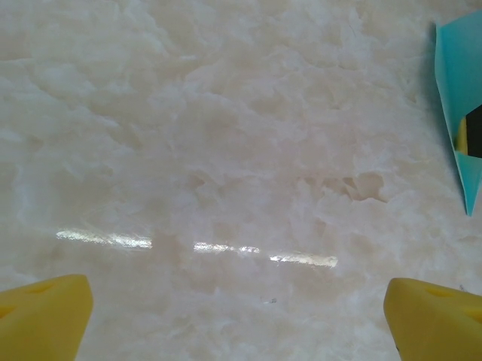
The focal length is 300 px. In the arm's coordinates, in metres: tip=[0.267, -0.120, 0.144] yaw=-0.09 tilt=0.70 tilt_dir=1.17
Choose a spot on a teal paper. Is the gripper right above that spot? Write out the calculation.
Teal paper: at (459, 39)
Where the gripper would land: (191, 264)
Offset right in the picture ≈ 0.243 m
Offset up in the picture ≈ 0.211 m
Picture right, in the arm's axes = (cos(yaw), sin(yaw)) = (cos(-0.09), sin(-0.09)) = (0.996, -0.090)
Picture up, in the arm's axes = (-sin(yaw), cos(yaw)) = (0.090, 0.996)
Move = offset right × picture right + offset up × picture up = 0.243 × (0.996, -0.090) + 0.211 × (0.090, 0.996) = (0.261, 0.188) m
New position = tip + move = (0.267, -0.120) + (0.261, 0.188) = (0.528, 0.068) m
Length of the move = √(0.261² + 0.188²) = 0.322 m
Lined up (within 0.02 m)? 0.322 ≥ 0.02, so no
